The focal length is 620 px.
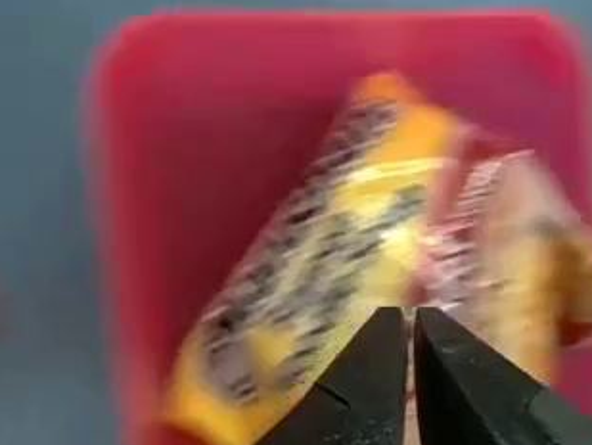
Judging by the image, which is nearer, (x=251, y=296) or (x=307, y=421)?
(x=307, y=421)

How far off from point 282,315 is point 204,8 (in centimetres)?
11.5

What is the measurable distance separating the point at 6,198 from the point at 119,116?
73 millimetres

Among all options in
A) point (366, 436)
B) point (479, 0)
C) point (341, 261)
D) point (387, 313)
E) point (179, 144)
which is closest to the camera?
point (366, 436)

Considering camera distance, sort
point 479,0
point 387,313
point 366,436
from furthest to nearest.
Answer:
point 479,0 > point 387,313 > point 366,436

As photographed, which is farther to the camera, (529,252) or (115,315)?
(115,315)

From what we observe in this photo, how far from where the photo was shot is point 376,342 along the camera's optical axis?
0.287 feet

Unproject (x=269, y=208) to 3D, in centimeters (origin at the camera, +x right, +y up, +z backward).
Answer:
(-0.8, 0.5, -21.2)

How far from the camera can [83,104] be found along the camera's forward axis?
0.21 meters

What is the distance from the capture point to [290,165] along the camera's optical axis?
0.21m

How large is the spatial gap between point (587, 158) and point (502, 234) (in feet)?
0.11

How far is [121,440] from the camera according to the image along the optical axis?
208 millimetres

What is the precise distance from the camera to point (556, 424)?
0.206ft

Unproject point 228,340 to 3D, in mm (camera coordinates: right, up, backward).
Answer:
(-16, -29, -155)

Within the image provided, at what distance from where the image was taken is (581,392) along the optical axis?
0.17 metres

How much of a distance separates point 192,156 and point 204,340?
0.07m

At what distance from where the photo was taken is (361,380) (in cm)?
7.5

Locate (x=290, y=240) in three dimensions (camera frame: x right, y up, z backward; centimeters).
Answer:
(-0.1, -0.5, -16.0)

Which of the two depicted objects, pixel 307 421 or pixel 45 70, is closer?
pixel 307 421

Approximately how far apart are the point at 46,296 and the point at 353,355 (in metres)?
0.15

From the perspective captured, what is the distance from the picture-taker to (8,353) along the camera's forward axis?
0.20 meters

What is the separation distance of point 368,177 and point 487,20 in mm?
51

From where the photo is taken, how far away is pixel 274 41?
156 mm
